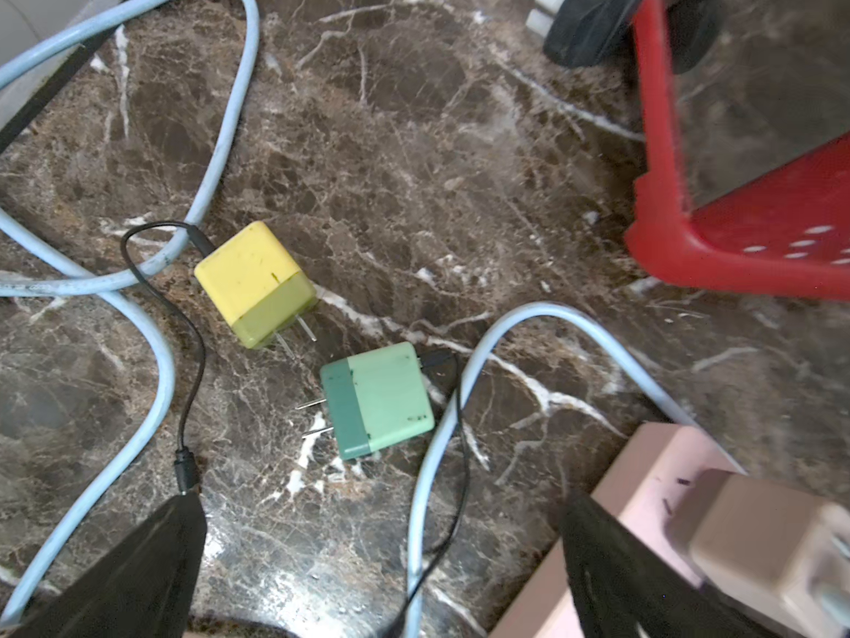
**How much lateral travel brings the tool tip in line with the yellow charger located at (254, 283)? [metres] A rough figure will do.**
About 0.06 metres to the left, I think.

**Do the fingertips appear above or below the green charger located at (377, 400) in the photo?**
The fingertips appear below the green charger located at (377, 400) in the photo.

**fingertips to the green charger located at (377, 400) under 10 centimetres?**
Yep

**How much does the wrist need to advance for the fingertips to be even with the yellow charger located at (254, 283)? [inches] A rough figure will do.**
I'd say 4 inches.

